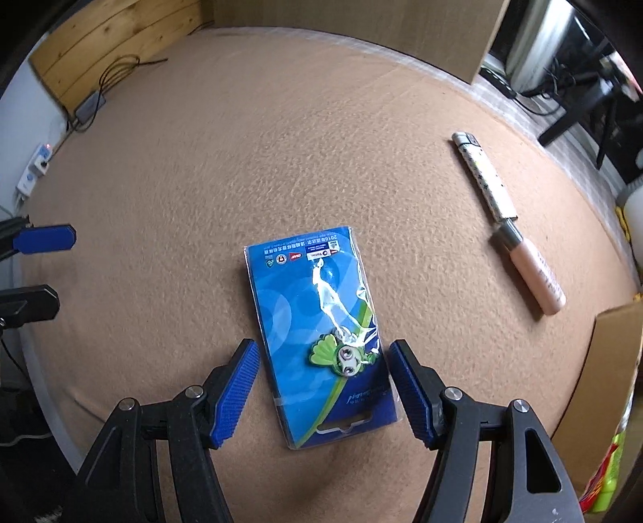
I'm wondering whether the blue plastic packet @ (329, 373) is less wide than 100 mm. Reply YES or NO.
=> YES.
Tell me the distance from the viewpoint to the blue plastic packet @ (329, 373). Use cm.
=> 11 cm.
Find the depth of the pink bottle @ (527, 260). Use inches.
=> 5 in.
